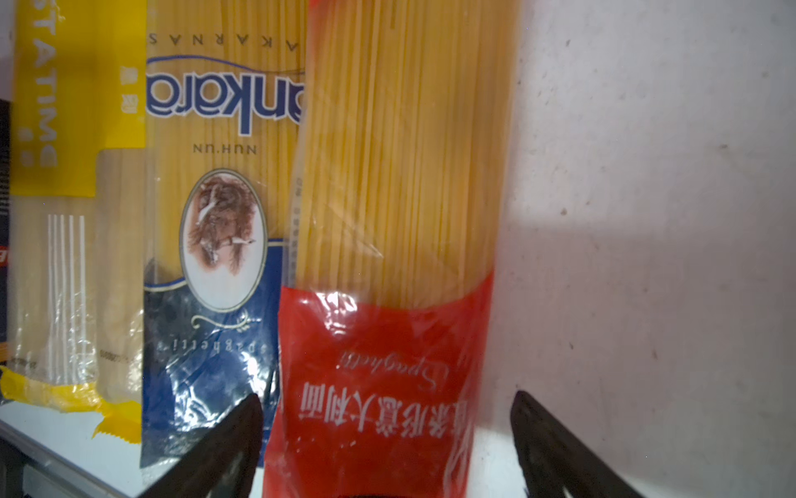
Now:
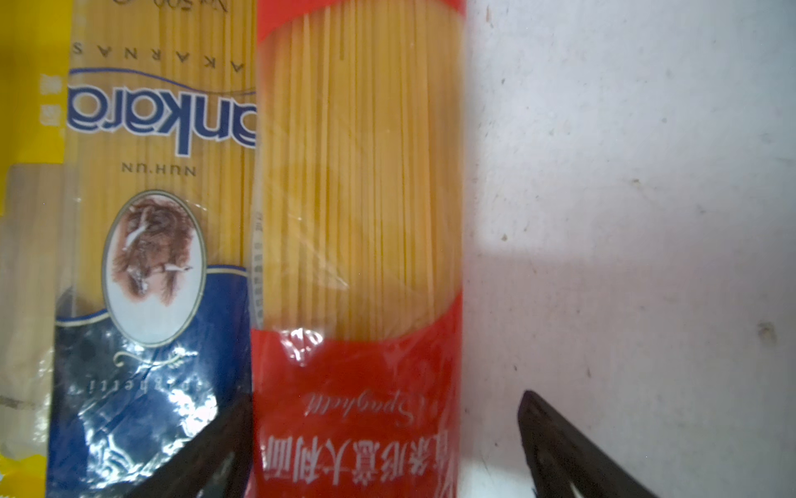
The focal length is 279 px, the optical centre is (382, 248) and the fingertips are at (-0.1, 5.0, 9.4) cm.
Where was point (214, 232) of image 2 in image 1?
[273, 207]
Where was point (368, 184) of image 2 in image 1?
[412, 155]
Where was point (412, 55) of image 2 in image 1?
[466, 20]
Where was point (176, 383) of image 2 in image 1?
[244, 345]
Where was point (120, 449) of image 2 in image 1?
[200, 399]
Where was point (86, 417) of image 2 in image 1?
[171, 370]
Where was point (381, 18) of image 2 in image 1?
out of view
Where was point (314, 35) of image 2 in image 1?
[365, 4]
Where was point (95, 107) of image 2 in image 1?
[169, 93]
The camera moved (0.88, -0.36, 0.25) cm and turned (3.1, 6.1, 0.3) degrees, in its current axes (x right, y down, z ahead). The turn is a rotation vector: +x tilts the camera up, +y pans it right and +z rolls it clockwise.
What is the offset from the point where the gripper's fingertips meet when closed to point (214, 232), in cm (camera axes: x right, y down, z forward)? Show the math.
In image 1: (273, 207)
Lens distortion: small
Corrected for the turn = (273, 207) rotated by (-3.1, -6.1, -0.3) degrees = (238, 221)
Parallax in x = 238 - 214 = 24 px
Pixels from centre = 238 - 382 = -144 px
Depth = (focal length * move right - pixels from centre * move ahead) / parallax = (279 * 0.88 - (-144) * 0.25) / 24 = (245.52 - (-36)) / 24 = 281.52 / 24 = 11.7 cm
Right of the camera = (x - centre x) * depth / focal length = (214 - 382) * 11.7 / 279 = -7.0 cm
Down from the camera = (y - centre y) * depth / focal length = (232 - 248) * 11.7 / 279 = -0.7 cm
Offset = (right, down, depth) - fingertips = (-7.0, -0.7, 11.7) - (-0.1, 5.0, 9.4) = (-6.9, -5.7, 2.3) cm
Between the fingers? no
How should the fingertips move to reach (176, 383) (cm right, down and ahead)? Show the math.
In image 1: (244, 345)
Lens distortion: small
Corrected for the turn = (244, 345) rotated by (-3.1, -6.1, -0.3) degrees = (202, 370)
Parallax in x = 202 - 176 = 26 px
Pixels from centre = 202 - 382 = -180 px
Depth = (focal length * move right - pixels from centre * move ahead) / parallax = (279 * 0.88 - (-180) * 0.25) / 26 = (245.52 - (-45)) / 26 = 290.52 / 26 = 11.2 cm
Right of the camera ~ -8.2 cm
Down from the camera ~ 5.1 cm
Offset = (right, down, depth) - fingertips = (-8.2, 5.1, 11.2) - (-0.1, 5.0, 9.4) = (-8.1, 0.1, 1.8) cm
Between the fingers? no
